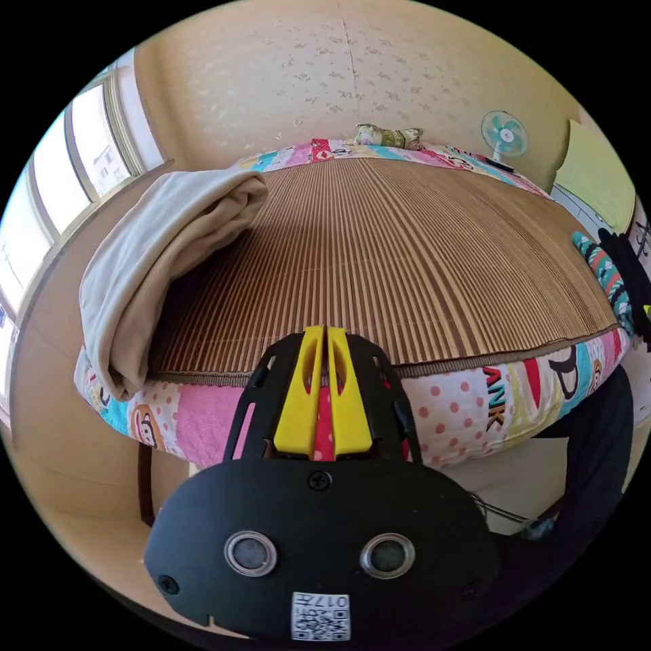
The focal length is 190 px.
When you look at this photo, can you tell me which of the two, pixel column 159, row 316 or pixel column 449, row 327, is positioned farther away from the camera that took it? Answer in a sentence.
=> That's pixel column 159, row 316.
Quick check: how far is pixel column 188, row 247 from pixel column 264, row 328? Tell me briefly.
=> Straight line: 6.8 inches.
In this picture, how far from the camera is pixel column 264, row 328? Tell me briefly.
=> Looks like 8.8 inches.
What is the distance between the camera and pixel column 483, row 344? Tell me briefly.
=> Maybe 6.9 inches.
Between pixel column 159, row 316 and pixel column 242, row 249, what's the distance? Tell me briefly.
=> Around 7.5 inches, point to point.
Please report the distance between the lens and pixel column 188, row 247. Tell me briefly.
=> Somewhere near 8.7 inches.
